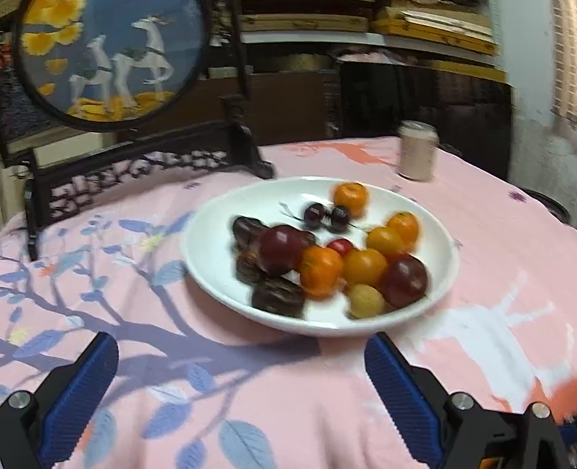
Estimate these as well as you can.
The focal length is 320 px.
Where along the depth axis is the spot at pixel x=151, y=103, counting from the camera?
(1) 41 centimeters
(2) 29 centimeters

(1)

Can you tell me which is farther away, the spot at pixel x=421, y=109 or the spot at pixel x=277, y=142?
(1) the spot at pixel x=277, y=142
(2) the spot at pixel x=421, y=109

(2)

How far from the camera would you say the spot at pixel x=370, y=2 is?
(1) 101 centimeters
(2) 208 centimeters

(1)

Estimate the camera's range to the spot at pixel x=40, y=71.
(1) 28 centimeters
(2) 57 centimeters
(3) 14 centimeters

(1)

